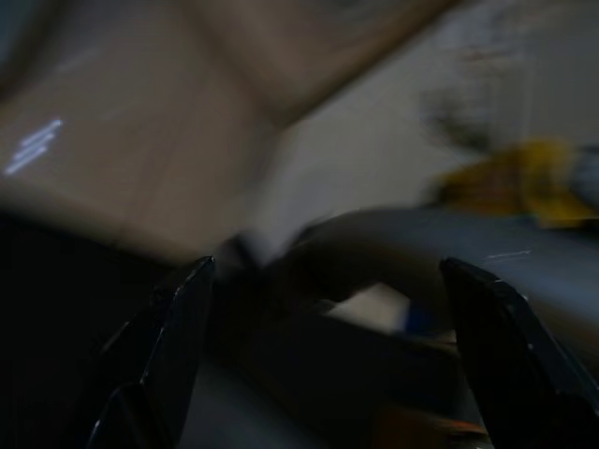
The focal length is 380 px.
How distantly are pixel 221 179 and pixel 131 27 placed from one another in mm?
389

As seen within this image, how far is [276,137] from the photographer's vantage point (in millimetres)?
950

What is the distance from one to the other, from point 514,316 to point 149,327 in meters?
0.07

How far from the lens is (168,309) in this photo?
0.259 feet

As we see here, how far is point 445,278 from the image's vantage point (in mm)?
110

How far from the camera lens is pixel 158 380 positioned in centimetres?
7.0

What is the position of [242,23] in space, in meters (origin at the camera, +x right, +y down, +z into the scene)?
(-0.130, -0.457, 0.846)

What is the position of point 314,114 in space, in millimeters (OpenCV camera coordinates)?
(42, -312, 1061)

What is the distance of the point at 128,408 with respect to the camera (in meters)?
0.06

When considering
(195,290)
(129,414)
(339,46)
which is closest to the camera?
(129,414)

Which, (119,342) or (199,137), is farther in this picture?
(199,137)

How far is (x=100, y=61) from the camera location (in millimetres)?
812

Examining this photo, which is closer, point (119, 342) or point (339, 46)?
point (119, 342)

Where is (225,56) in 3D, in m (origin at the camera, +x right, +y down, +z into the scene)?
(-0.179, -0.402, 0.892)

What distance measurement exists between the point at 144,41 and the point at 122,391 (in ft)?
3.07

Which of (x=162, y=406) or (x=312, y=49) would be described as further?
(x=312, y=49)

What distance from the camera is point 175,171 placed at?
0.81 metres

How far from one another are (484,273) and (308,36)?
847 millimetres

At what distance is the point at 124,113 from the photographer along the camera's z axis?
81.0 cm

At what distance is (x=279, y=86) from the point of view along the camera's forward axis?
939 mm

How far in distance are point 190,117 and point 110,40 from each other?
23.8cm

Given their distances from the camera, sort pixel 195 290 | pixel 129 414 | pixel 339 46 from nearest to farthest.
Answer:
pixel 129 414
pixel 195 290
pixel 339 46
